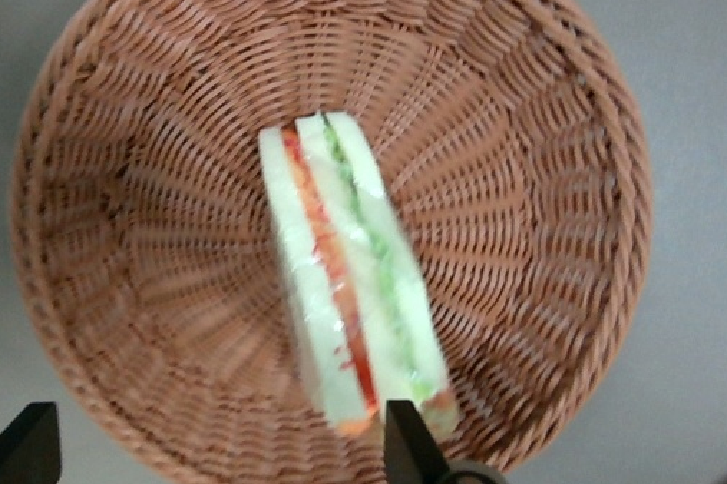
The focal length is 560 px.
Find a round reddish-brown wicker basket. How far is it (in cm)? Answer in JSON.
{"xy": [145, 232], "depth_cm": 30.3}
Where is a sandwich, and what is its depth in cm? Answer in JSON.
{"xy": [353, 282], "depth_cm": 21.2}
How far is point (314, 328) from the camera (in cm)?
20.2
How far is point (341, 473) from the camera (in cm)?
29.3
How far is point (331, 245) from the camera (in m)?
0.223
